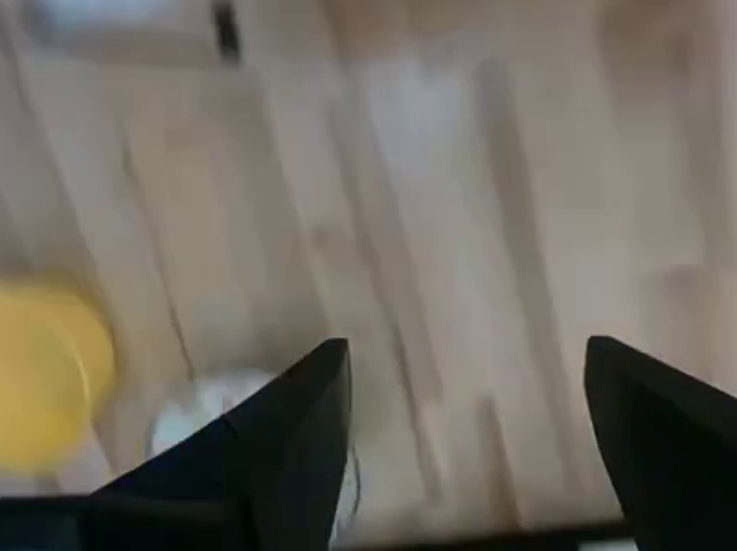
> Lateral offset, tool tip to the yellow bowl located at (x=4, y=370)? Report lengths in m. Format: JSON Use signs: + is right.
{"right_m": -0.273}
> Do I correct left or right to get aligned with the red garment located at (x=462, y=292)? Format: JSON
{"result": null}
